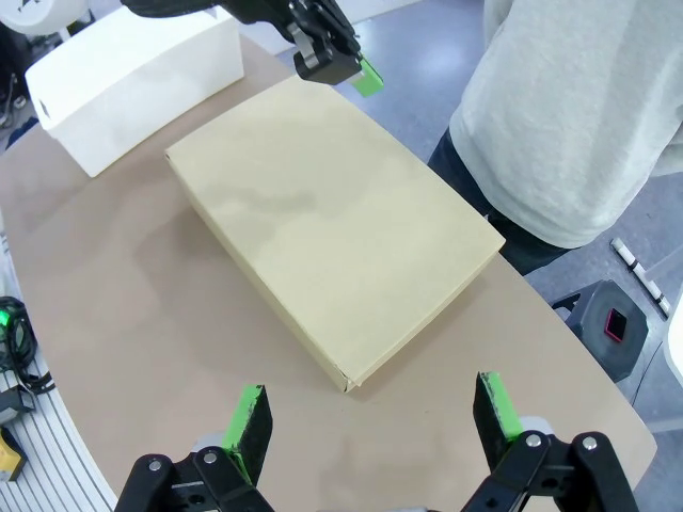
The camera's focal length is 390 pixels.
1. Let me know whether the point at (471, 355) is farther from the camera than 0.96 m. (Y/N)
N
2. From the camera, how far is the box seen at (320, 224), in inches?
Approximately 14.9 in.
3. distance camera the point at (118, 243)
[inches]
19.7 in from the camera.
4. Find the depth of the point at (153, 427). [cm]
About 40.5 cm from the camera.
